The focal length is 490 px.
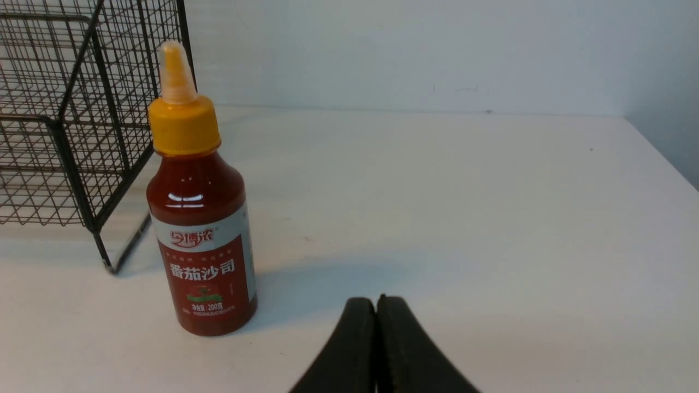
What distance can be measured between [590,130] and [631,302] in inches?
10.43

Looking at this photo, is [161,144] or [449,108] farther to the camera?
[449,108]

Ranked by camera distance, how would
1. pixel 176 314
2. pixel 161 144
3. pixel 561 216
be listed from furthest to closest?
pixel 561 216 → pixel 176 314 → pixel 161 144

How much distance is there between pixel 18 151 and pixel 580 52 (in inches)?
22.66

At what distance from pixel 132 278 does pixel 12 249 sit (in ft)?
0.339

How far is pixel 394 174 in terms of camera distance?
469 mm

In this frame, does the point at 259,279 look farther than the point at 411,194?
No

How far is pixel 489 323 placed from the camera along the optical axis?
0.323 meters

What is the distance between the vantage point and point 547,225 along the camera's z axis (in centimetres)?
40.8

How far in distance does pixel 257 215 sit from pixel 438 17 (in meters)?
0.284

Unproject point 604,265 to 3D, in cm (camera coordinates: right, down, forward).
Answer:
(18.2, 4.4, 37.0)

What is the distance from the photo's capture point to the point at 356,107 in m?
0.585

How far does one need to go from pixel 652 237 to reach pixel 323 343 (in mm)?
279

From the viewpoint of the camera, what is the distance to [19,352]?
29.7 centimetres

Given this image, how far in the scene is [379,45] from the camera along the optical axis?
1.768ft

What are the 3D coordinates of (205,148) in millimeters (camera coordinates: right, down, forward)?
(-78, -29, 250)

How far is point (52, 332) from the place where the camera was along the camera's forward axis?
0.310 m

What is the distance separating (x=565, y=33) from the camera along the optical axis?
1.705 feet

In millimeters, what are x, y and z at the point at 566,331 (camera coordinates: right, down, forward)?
(132, 80, 319)

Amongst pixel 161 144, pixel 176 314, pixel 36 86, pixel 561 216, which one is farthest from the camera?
pixel 36 86

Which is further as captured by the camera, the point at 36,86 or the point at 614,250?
the point at 36,86

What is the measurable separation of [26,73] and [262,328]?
46.5cm

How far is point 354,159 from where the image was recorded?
0.491 m
